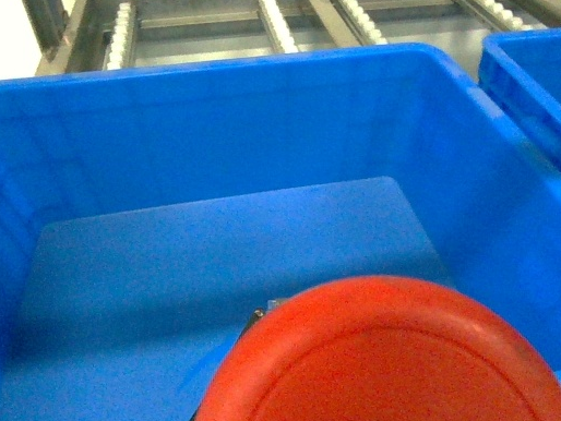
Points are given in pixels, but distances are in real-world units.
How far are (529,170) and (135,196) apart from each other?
1.161ft

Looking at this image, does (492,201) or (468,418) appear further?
(492,201)

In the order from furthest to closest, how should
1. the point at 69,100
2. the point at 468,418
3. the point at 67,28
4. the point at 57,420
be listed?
the point at 67,28, the point at 69,100, the point at 57,420, the point at 468,418

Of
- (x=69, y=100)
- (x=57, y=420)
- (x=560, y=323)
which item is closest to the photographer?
(x=560, y=323)

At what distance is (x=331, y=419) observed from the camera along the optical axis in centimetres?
6.9

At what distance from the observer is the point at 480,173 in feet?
1.140

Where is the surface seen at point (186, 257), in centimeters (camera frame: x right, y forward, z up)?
(-9.1, 43.1, -4.7)

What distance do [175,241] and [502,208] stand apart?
0.976ft

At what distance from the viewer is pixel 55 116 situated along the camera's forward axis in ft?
1.241

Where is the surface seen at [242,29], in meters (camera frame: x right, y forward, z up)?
(-0.077, 0.935, 0.377)

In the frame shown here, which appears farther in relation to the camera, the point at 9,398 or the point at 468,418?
the point at 9,398

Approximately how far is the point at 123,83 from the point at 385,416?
361mm

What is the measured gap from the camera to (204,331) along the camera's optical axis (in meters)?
0.382

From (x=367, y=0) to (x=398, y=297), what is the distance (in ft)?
3.381

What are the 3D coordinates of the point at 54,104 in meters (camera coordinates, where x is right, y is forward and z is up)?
(-0.186, 0.372, 0.088)

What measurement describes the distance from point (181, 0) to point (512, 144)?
2.615 ft

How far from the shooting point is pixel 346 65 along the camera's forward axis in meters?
0.394

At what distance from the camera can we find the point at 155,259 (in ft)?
1.409

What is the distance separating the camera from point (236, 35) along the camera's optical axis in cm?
94.8

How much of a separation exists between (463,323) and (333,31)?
774 mm

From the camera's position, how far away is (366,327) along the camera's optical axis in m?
0.073

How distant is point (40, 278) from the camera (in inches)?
16.31
